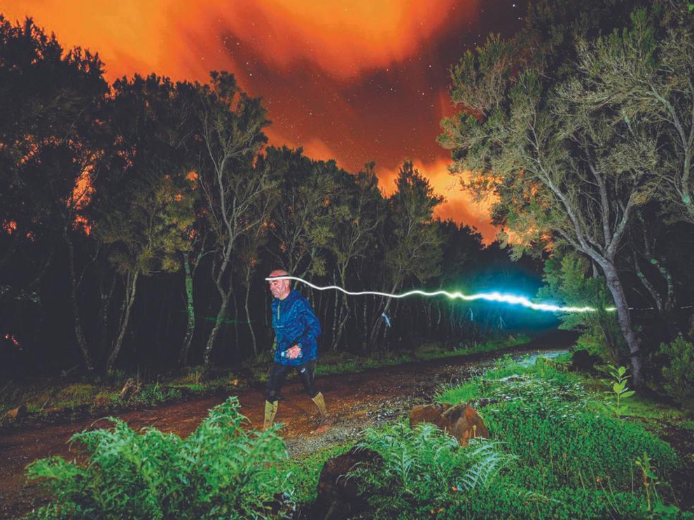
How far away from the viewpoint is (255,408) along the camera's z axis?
919cm

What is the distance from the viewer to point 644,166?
8.50m

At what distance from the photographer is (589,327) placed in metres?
11.3

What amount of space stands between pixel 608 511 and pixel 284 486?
9.48 ft

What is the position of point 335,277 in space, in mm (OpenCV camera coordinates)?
(-906, 1379, 28401)

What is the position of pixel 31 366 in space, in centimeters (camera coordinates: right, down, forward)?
(-1522, 514, 1769)

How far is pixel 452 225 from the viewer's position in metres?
41.3

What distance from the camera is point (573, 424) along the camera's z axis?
5.06 m

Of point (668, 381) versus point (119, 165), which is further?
point (119, 165)

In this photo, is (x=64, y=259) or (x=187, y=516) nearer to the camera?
(x=187, y=516)

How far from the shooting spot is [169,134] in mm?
16490

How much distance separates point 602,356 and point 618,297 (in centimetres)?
193

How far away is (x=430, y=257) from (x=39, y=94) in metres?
23.4

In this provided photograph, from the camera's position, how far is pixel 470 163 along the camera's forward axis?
10680 mm

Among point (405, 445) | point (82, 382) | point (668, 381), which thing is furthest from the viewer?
point (82, 382)

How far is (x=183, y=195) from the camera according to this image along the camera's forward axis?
1573 cm

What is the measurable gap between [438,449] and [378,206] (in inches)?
904

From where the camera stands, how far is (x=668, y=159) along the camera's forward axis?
346 inches

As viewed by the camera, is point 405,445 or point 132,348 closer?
point 405,445

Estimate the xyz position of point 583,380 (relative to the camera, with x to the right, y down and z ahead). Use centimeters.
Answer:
(669, 341, 1004)

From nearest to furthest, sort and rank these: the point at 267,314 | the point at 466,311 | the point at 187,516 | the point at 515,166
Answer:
1. the point at 187,516
2. the point at 515,166
3. the point at 267,314
4. the point at 466,311

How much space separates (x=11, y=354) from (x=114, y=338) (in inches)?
224

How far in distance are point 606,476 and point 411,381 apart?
9322mm
